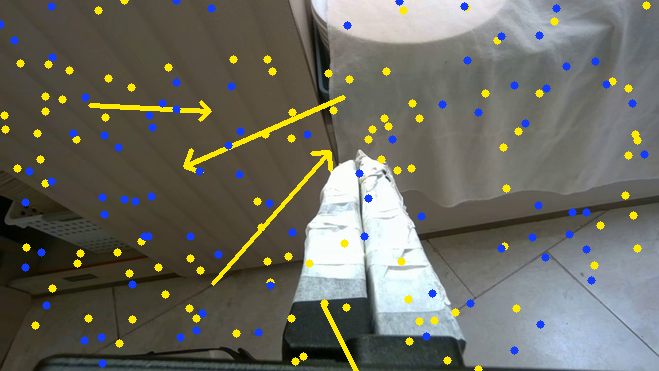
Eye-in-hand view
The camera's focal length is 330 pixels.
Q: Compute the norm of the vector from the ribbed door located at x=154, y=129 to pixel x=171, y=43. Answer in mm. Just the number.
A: 120
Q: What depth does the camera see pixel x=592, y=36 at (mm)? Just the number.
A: 372
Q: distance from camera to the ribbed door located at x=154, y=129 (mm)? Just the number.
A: 373
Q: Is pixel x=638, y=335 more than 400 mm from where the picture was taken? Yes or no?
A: yes
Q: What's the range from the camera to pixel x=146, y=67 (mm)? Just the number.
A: 306
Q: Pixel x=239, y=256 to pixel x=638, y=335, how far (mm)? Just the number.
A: 747
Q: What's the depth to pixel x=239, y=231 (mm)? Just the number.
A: 598
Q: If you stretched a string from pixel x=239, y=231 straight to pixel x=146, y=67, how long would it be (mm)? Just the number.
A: 350
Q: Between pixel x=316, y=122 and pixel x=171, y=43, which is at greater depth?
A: pixel x=316, y=122
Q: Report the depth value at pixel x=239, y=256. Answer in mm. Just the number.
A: 681
